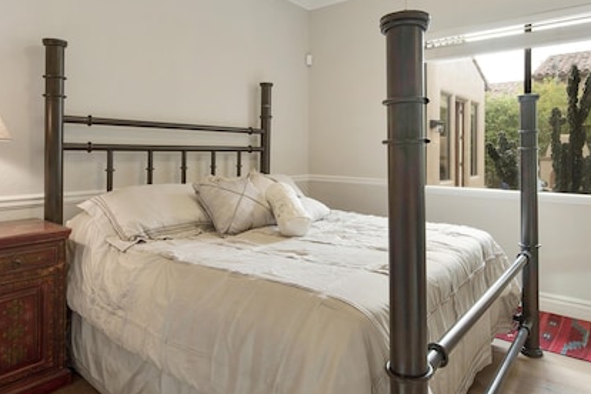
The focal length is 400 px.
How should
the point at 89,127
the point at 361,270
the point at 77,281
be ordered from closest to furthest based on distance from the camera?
1. the point at 361,270
2. the point at 77,281
3. the point at 89,127

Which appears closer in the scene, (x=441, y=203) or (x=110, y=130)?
(x=110, y=130)

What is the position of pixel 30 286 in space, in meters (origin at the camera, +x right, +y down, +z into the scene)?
(-1.23, 0.40, 1.96)

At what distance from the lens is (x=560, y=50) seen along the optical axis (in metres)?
2.86

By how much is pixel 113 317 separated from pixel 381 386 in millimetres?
1249

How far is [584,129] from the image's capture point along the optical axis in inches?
112

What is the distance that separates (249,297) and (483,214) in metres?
2.48

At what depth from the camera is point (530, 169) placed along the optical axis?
6.88ft

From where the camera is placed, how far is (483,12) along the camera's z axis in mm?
2976

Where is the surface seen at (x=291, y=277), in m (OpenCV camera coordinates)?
(-0.01, 0.28, 1.46)

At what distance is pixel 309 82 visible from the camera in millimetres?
4125

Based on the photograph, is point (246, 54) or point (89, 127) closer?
point (89, 127)

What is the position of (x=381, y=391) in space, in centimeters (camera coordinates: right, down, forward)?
(25, 55, 118)

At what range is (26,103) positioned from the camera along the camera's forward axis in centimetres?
226

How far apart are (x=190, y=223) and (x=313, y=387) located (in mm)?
1428

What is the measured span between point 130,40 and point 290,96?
167 cm

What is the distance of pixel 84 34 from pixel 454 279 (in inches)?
99.0

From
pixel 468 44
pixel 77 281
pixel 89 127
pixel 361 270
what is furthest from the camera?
pixel 468 44

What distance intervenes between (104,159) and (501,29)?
308 cm

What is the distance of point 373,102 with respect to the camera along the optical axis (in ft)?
12.0

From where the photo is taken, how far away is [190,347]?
1493 millimetres

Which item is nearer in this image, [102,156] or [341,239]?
[341,239]

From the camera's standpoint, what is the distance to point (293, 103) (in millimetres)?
3980
